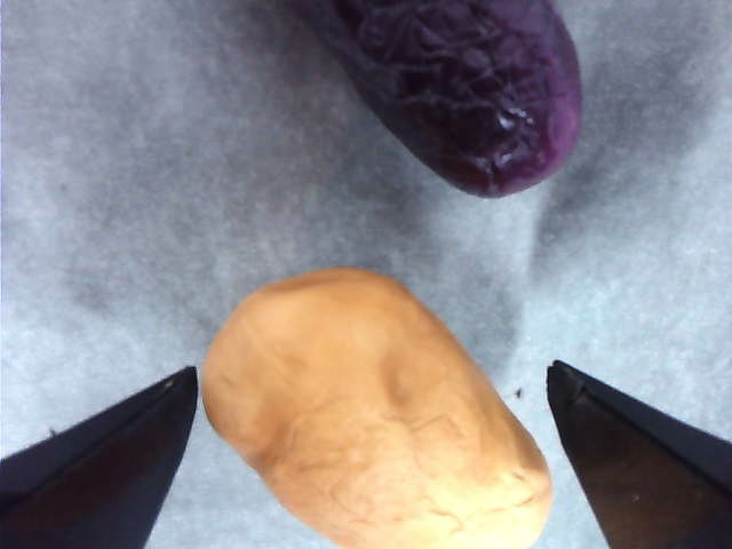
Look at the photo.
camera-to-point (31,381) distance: 0.16 m
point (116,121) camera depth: 0.13 m
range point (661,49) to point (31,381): 0.20 m
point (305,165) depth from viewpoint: 0.14 m
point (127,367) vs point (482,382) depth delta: 0.04 m
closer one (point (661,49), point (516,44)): Point (516,44)
